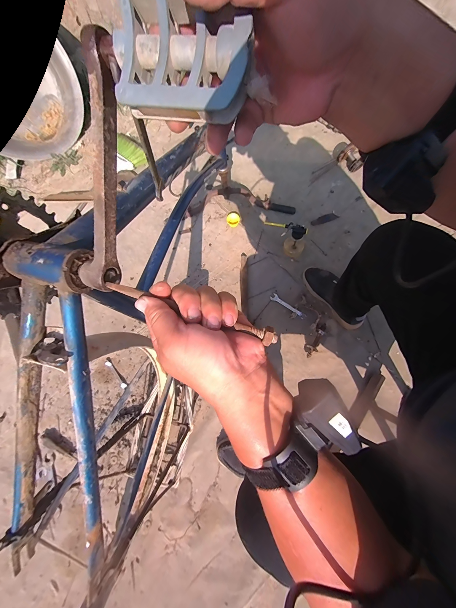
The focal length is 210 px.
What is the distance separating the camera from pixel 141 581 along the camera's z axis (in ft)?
2.058

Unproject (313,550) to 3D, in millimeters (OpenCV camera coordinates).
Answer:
(69, 197, 169)

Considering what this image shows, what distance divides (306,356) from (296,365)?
0.157 feet

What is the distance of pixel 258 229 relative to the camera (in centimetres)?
88.2

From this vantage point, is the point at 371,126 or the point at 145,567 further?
the point at 145,567

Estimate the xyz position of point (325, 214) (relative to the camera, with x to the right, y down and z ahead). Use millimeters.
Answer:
(410, -372, 876)

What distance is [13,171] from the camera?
41.62 inches

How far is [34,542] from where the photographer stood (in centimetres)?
34.2

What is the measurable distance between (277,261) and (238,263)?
0.159 metres

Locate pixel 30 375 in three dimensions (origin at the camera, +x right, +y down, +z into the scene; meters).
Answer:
(-0.231, 0.084, 0.257)

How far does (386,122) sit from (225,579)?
102.9 cm

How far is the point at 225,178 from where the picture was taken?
2.522 feet

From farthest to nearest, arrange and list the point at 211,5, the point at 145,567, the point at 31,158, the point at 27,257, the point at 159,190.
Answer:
the point at 31,158, the point at 145,567, the point at 159,190, the point at 27,257, the point at 211,5

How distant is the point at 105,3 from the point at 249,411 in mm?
1911

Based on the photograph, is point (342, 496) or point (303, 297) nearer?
point (342, 496)

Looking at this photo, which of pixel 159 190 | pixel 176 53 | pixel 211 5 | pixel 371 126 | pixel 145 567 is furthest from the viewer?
pixel 145 567

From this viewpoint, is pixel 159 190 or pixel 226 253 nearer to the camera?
pixel 159 190

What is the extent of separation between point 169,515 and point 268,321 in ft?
2.239

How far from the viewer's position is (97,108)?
160 millimetres

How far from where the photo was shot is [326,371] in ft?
2.316

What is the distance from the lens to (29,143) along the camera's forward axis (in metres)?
1.109

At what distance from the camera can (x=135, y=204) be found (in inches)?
12.18

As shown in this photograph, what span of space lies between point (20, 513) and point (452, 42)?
25.80 inches
